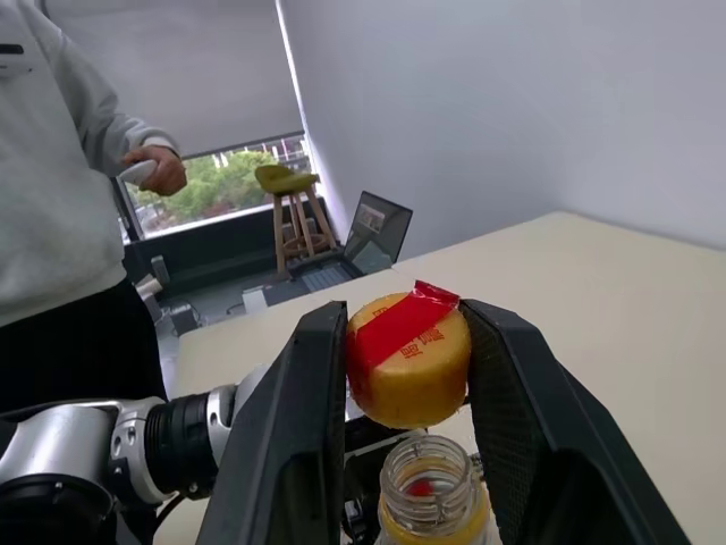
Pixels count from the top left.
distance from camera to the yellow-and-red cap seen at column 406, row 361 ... 8.5 centimeters.
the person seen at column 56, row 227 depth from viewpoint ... 66.0 centimeters.
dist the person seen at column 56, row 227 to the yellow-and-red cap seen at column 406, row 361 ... 74.2 centimeters.
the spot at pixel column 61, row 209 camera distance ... 67.6 centimeters.
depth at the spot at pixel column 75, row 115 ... 76.8 centimeters.
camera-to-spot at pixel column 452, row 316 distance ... 9.4 centimeters.
